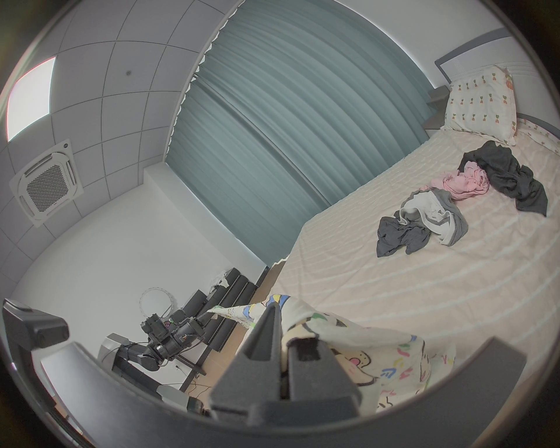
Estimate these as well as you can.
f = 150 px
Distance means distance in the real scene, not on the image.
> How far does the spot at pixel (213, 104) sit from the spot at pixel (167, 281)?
roughly 255 cm
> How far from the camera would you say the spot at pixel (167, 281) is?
roughly 186 cm
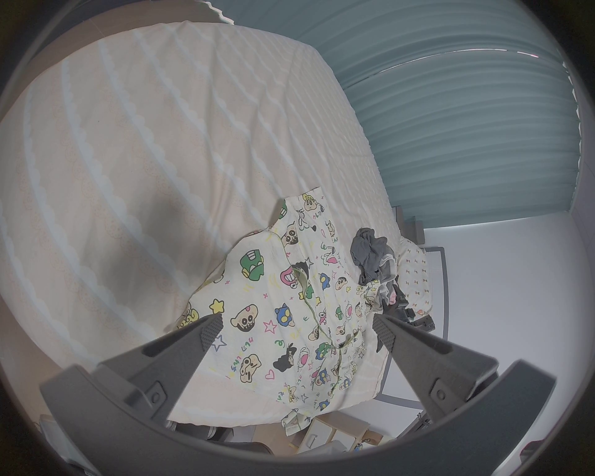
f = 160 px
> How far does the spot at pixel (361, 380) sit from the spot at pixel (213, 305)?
roughly 80 cm
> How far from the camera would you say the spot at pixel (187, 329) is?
roughly 6 cm
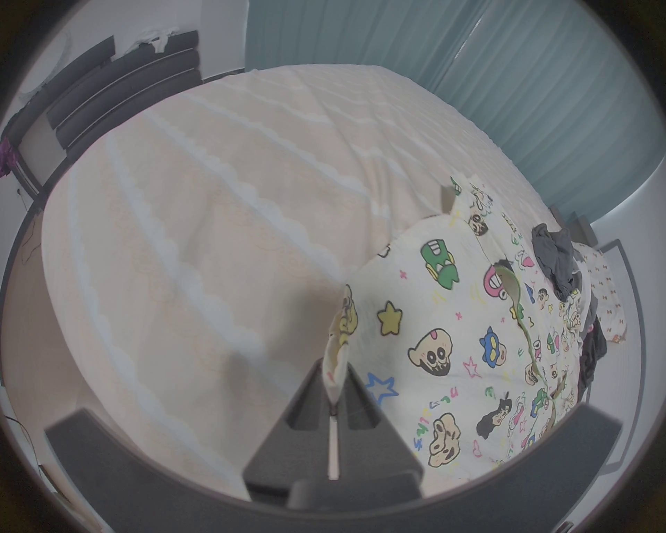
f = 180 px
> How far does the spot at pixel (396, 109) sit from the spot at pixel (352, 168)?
roughly 30 cm
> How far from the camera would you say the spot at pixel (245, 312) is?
roughly 10 cm
